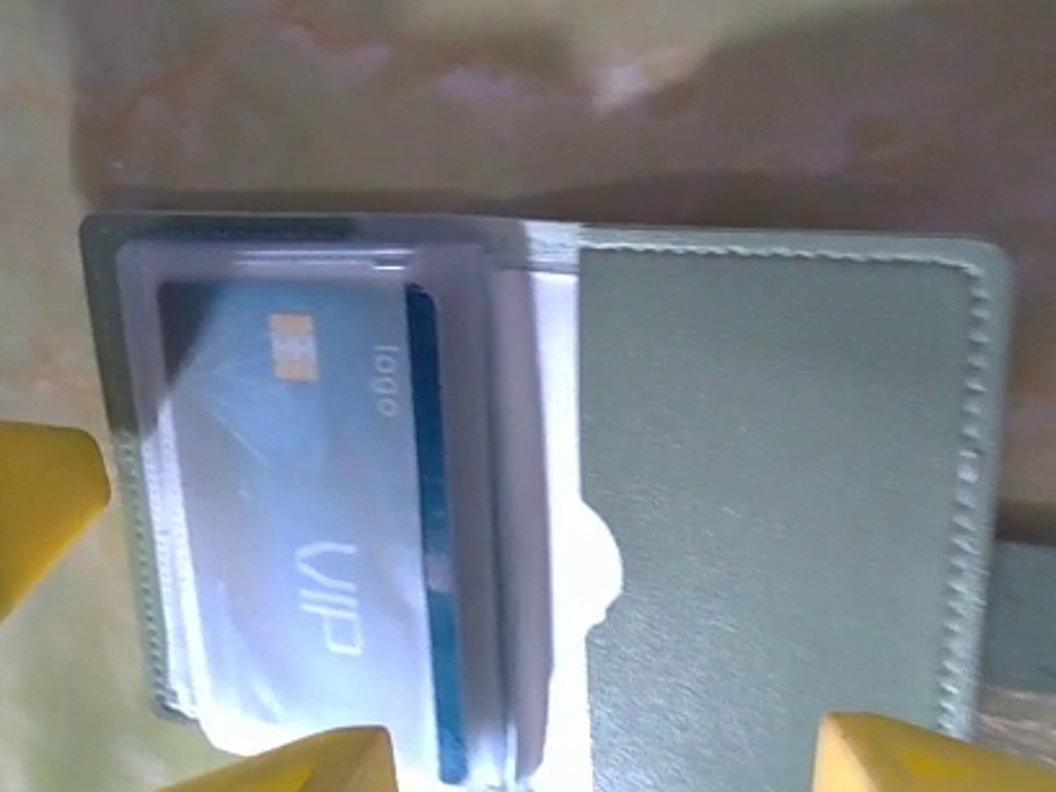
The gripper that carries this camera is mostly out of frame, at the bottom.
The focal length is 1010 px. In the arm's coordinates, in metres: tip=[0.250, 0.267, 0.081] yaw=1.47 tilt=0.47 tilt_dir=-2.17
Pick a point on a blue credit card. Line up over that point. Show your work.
Blue credit card: at (306, 384)
Spot straight below the gripper: (770, 543)
Error right in the picture ≈ -0.075 m
Error up in the picture ≈ 0.021 m
Picture right, in the arm's axes = (cos(yaw), sin(yaw)) = (cos(1.47), sin(1.47)) = (0.101, 0.995)
Picture up, in the arm's axes = (-sin(yaw), cos(yaw)) = (-0.995, 0.101)
Move = error right * picture right + error up * picture up = -0.075 * (0.101, 0.995) + 0.021 * (-0.995, 0.101) = (-0.028, -0.073) m
Goal = tip + move = (0.250, 0.267) + (-0.028, -0.073) = (0.222, 0.194) m
Distance to move = sqrt((-0.028)^2 + (-0.073)^2) = 0.078 m
Already lined up (within 0.02 m)? 0.078 >= 0.02, so no
